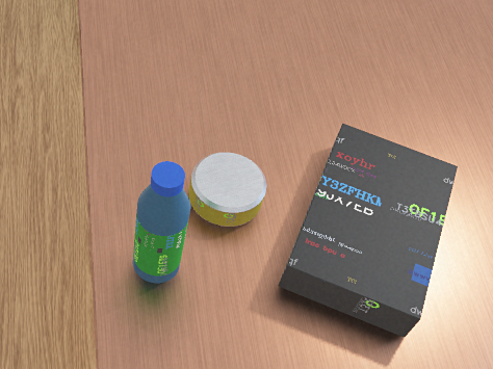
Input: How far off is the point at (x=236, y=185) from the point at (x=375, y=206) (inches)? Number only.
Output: 6.1
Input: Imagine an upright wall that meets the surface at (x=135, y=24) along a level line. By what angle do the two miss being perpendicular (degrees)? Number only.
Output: 0
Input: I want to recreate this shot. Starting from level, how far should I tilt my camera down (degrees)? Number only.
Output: 51
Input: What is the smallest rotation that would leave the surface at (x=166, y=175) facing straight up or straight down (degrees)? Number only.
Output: 0
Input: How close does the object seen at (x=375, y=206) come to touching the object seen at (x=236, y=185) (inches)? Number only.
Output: 2.0
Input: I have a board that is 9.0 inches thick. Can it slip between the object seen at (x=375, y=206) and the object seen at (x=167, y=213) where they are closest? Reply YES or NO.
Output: NO
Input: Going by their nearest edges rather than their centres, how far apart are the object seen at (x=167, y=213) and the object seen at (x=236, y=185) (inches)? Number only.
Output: 2.1
